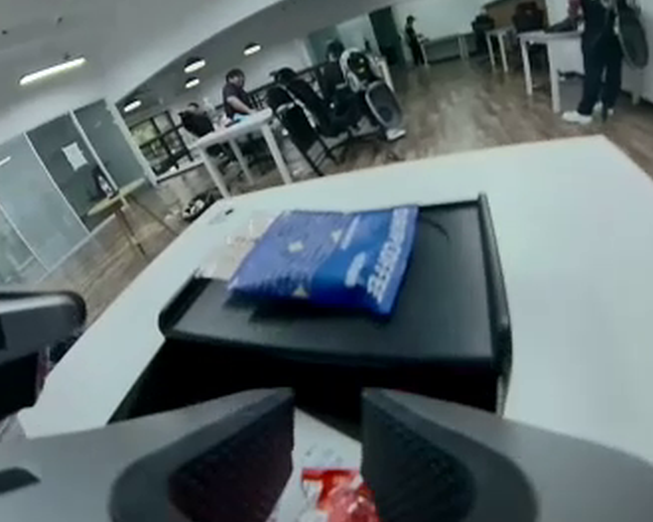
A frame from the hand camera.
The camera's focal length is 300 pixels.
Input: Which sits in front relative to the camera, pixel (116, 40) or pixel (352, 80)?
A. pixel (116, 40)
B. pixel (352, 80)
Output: B
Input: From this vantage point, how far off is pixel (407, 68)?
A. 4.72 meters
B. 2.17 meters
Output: A
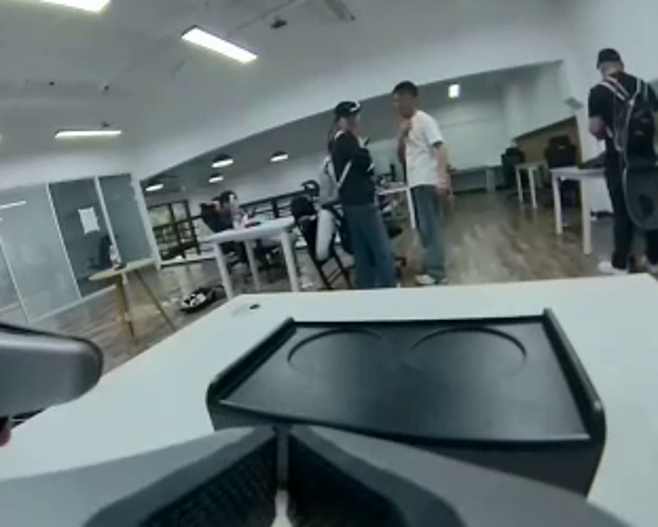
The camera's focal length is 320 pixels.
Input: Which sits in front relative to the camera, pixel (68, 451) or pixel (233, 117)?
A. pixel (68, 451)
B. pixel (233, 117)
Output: A
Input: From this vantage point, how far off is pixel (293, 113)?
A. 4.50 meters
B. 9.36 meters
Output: A
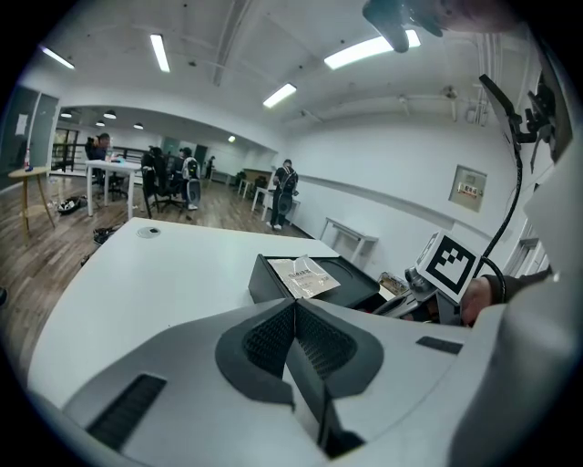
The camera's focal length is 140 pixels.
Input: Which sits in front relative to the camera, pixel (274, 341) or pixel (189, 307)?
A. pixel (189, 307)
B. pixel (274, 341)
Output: B
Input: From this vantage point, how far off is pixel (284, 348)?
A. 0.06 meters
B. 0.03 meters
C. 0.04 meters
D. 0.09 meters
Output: D
